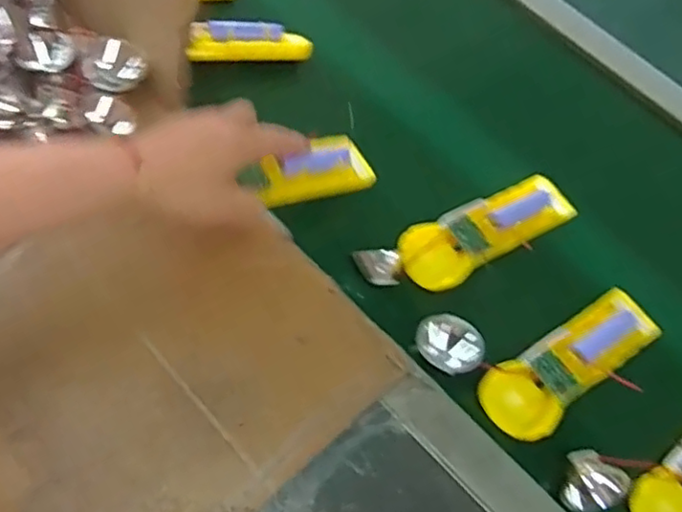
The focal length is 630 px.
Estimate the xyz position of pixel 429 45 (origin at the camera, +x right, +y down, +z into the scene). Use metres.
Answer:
(0.089, -0.223, 0.706)

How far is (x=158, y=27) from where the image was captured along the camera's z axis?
0.477m

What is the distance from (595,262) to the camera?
58.9 centimetres

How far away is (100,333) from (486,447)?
0.279 metres

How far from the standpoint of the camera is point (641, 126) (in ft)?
2.012

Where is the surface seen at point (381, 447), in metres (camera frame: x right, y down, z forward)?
(0.026, 0.132, 0.429)

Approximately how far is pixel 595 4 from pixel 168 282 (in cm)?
56.9

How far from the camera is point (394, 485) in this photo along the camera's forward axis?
1.374ft

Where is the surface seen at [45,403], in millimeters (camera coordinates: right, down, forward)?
(-192, 96, 379)

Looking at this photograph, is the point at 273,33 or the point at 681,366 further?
the point at 273,33

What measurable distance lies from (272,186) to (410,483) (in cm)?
22.6

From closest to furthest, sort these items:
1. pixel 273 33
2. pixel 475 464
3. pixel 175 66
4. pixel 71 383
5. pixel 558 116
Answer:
1. pixel 71 383
2. pixel 475 464
3. pixel 175 66
4. pixel 273 33
5. pixel 558 116

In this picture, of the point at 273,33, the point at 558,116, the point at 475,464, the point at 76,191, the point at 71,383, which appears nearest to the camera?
the point at 76,191

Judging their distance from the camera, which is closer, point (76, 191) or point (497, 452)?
point (76, 191)

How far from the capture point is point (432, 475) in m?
0.425

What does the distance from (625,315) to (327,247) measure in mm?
230

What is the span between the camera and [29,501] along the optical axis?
346mm

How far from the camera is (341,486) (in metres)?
0.412

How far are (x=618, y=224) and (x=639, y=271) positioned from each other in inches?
1.90

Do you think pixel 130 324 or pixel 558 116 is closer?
pixel 130 324

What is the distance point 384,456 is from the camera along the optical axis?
1.399ft

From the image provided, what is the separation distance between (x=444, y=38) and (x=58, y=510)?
1.933 ft

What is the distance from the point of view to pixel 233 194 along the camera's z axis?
0.399 meters
